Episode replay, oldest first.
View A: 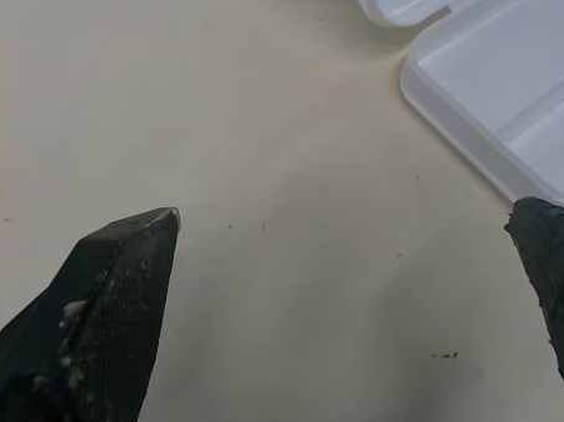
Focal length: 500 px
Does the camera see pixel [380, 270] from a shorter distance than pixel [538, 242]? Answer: no
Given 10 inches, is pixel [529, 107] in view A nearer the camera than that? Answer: yes
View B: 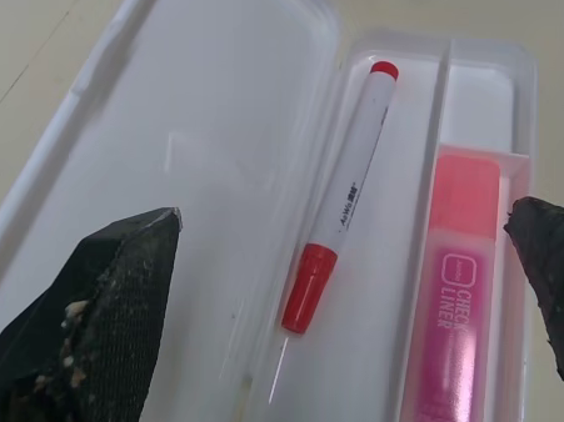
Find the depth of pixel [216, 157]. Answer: approx. 7.2 inches
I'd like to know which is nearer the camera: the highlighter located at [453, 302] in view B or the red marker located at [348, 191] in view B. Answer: the highlighter
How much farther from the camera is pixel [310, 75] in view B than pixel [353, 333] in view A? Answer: 3.2 inches
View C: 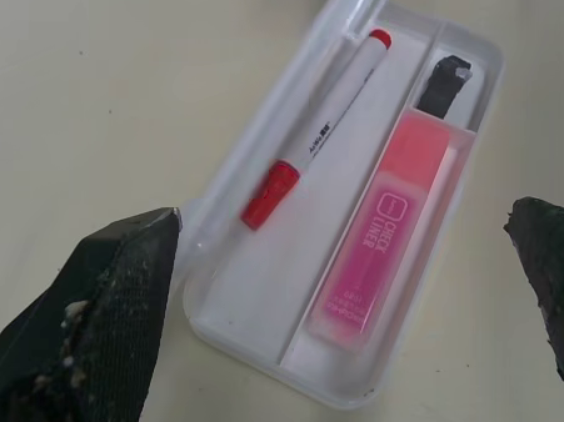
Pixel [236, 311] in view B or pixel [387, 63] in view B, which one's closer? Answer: pixel [236, 311] in view B
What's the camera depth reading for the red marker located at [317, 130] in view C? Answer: approx. 9.6 inches
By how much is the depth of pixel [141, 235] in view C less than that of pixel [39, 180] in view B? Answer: 2.2 inches
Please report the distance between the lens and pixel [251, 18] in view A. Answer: approx. 7.6 inches
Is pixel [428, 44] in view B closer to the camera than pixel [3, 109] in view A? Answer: no
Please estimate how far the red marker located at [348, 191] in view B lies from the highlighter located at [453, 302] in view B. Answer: approx. 2.4 inches
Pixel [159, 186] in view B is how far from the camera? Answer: approx. 6.5 inches
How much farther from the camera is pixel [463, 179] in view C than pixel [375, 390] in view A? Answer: 3.8 inches
